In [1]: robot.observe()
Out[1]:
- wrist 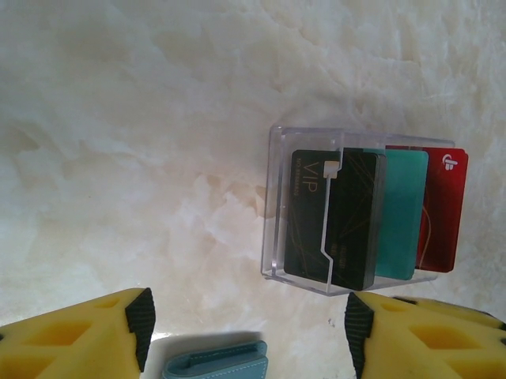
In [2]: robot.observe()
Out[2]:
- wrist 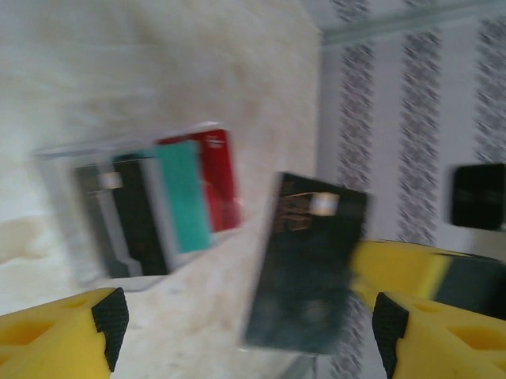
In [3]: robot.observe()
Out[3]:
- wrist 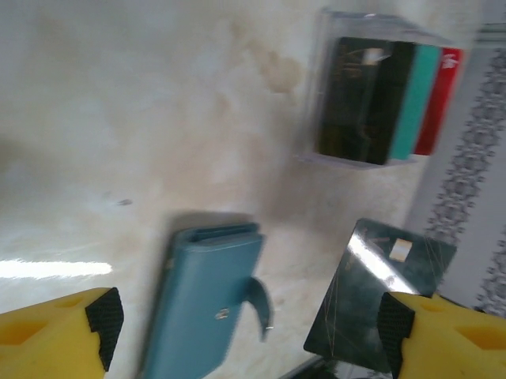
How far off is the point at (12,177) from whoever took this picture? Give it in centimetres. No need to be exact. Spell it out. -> ten centimetres
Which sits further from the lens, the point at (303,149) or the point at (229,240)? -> the point at (303,149)
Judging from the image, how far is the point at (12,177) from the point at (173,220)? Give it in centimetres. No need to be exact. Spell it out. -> eight centimetres
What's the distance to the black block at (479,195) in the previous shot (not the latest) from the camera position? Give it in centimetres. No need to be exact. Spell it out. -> nineteen centimetres
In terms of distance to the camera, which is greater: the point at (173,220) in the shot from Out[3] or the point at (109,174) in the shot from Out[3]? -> the point at (173,220) in the shot from Out[3]
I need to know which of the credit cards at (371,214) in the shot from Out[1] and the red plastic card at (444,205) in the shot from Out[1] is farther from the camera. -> the red plastic card
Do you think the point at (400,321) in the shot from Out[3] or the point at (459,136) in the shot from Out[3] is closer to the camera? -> the point at (400,321) in the shot from Out[3]
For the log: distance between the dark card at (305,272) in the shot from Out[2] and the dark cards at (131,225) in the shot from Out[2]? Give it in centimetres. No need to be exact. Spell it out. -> twelve centimetres
